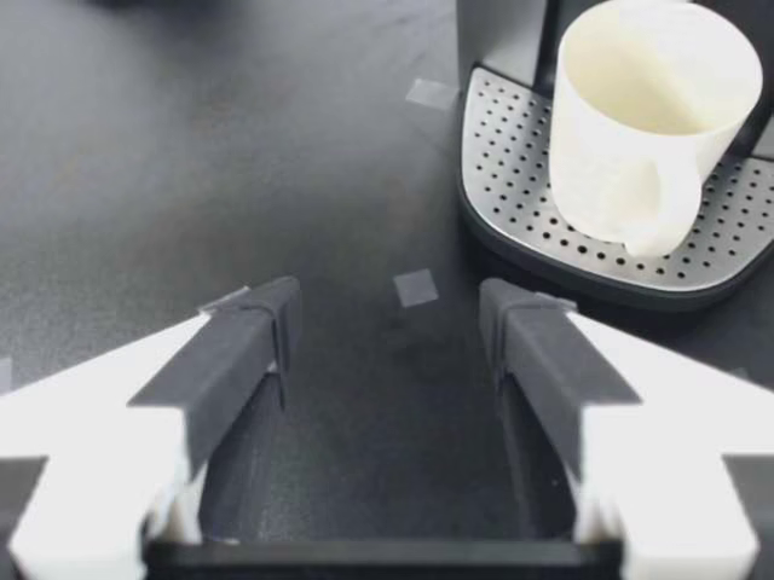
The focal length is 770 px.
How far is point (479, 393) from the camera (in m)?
0.367
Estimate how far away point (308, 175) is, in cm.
43.8
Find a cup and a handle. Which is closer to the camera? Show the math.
Cup: at (659, 79), depth ~ 35.2 cm
Handle: at (657, 238), depth ~ 31.7 cm
Depths: 31.7 < 35.2
Closer to the camera: handle
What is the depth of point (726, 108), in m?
0.326
